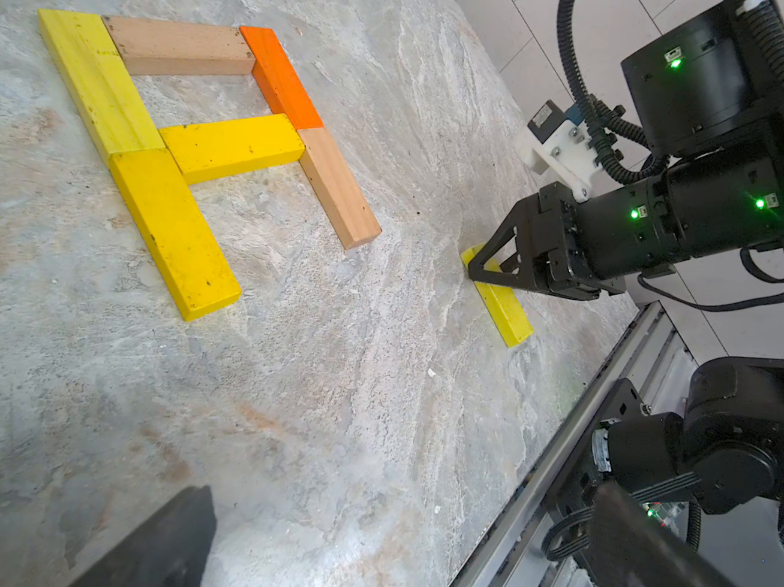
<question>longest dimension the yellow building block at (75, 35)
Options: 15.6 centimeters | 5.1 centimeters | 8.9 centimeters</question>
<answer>8.9 centimeters</answer>
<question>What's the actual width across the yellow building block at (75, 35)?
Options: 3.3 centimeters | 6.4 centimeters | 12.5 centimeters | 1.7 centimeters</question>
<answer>3.3 centimeters</answer>
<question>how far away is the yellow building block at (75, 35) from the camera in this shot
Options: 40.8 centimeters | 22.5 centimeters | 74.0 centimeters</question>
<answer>22.5 centimeters</answer>
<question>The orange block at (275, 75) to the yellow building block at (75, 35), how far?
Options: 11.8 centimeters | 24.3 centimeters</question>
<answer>11.8 centimeters</answer>
